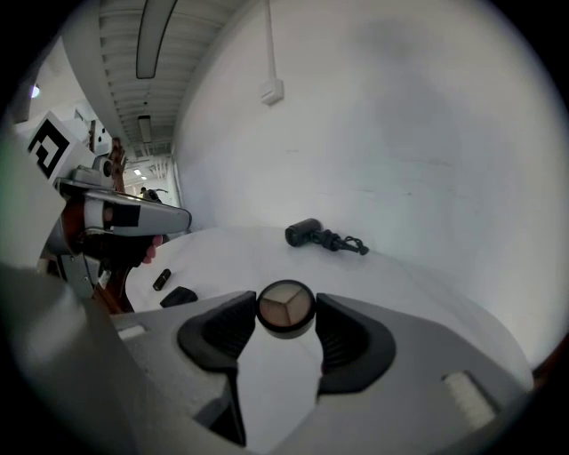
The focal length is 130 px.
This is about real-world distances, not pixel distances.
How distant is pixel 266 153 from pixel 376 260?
58.0cm

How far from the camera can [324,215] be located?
45.1 cm

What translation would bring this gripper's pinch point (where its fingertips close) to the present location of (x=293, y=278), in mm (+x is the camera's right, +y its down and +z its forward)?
(24, 66, 196)

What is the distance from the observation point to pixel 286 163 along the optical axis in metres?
0.487

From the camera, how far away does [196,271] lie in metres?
0.333

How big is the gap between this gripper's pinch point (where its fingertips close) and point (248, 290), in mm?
201

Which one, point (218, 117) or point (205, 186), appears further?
point (205, 186)

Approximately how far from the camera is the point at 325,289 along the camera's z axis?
10.31 inches

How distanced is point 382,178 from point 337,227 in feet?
0.670

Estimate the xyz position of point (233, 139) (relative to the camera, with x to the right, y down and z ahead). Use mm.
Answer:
(-308, -512, 667)

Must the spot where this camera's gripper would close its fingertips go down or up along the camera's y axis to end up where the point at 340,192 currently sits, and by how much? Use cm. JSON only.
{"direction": "up", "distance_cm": 16.3}

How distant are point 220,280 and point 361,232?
0.421 metres

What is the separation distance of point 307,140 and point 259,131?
26.8 centimetres

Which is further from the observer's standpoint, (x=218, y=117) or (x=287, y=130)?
(x=218, y=117)

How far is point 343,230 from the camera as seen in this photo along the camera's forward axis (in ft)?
1.375

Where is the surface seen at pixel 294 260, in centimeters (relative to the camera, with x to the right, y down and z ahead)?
(2.3, 9.3, 36.9)

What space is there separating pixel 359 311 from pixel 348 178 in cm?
38.2

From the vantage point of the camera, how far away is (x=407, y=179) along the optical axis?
25.5 centimetres

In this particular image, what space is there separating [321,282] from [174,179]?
4480 millimetres

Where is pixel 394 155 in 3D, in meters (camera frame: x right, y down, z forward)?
(0.272, -0.184, 0.258)

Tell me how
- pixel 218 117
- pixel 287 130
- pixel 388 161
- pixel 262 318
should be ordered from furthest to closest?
1. pixel 218 117
2. pixel 287 130
3. pixel 388 161
4. pixel 262 318

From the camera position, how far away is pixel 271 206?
62.0cm

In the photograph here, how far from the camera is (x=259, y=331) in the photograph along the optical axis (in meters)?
0.186

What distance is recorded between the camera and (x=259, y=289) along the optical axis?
275 millimetres

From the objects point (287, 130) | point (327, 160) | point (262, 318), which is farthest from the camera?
point (287, 130)

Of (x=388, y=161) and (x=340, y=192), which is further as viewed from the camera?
(x=340, y=192)

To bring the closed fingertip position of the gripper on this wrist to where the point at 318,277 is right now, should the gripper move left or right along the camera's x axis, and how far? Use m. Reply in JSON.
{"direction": "right", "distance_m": 0.083}
